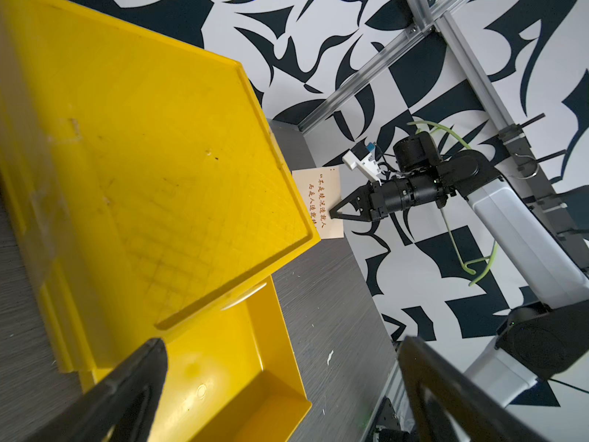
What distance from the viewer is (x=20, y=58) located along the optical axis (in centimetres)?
11.6

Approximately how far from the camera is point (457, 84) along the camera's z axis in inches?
25.04

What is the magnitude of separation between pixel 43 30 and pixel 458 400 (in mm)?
235

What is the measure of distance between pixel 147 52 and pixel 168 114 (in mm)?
49

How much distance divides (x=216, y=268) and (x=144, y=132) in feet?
0.314

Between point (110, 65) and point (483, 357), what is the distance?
572 millimetres

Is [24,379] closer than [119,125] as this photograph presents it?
No

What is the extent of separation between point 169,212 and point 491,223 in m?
0.454

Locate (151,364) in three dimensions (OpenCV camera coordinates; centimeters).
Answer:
(-5.1, 4.7, 8.6)

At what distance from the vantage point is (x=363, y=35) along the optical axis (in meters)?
0.609

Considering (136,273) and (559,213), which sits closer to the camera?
(136,273)

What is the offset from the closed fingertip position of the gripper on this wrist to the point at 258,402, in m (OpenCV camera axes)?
(-0.040, 0.163, 0.215)

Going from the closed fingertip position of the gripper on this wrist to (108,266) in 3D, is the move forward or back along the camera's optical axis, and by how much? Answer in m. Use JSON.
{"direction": "forward", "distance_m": 0.020}

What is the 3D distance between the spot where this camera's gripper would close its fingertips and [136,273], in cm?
8.4

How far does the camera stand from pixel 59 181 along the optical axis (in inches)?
4.53

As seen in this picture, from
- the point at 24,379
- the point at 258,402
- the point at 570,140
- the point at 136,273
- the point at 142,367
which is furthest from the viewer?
the point at 570,140

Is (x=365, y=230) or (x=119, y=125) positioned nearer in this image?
(x=119, y=125)

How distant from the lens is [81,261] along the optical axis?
0.389ft

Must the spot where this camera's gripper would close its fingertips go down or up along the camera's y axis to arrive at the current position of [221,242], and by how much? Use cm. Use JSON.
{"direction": "up", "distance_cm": 3.3}

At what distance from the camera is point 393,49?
26.81 inches

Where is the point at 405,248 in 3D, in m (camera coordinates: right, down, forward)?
(0.328, 0.075, 0.766)

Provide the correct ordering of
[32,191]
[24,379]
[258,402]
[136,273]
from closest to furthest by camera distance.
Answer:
[136,273]
[32,191]
[24,379]
[258,402]

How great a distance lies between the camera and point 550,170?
568 millimetres

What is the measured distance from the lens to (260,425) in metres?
0.283

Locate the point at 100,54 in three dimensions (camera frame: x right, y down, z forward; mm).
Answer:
(-124, -99, 145)

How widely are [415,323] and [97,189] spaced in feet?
2.853

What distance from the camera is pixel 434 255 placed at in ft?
2.383
